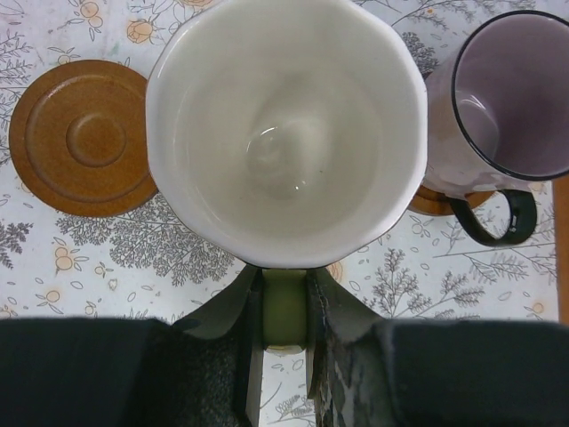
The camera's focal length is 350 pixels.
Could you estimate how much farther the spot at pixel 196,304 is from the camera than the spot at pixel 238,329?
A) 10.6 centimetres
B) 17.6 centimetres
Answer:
B
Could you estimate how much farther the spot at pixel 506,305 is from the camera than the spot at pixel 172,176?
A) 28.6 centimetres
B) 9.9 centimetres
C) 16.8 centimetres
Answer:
C
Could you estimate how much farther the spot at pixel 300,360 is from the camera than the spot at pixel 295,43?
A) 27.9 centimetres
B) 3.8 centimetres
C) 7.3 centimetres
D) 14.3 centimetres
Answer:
D
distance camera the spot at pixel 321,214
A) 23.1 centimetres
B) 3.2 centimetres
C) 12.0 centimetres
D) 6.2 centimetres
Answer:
C
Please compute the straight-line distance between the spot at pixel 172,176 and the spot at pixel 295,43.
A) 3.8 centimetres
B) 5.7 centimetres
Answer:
B
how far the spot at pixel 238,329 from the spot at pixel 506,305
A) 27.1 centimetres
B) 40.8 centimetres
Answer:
A
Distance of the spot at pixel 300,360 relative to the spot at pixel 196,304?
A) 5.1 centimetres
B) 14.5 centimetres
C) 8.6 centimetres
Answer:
C
